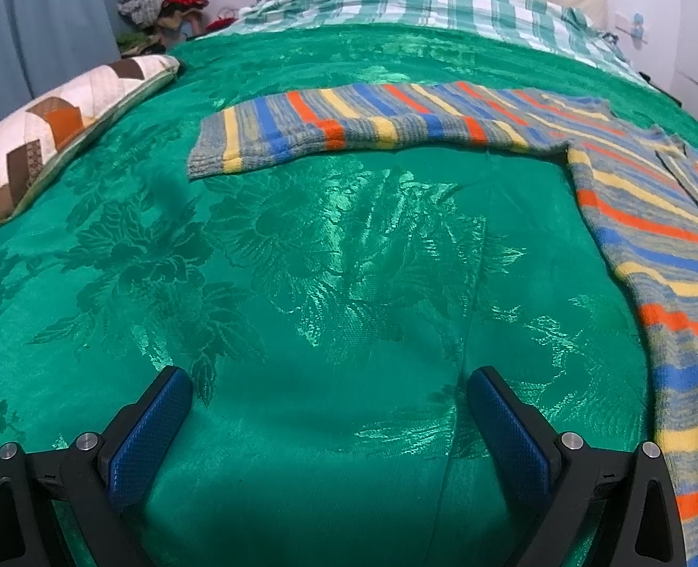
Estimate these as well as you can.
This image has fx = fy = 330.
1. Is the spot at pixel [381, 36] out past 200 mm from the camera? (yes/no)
Yes
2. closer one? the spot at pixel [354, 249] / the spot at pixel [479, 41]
The spot at pixel [354, 249]
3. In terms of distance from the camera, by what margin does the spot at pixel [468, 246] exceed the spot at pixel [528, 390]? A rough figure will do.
Roughly 36 mm
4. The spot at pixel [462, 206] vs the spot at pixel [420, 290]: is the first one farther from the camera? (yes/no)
Yes
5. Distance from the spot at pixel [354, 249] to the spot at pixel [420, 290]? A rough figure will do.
Roughly 30 mm
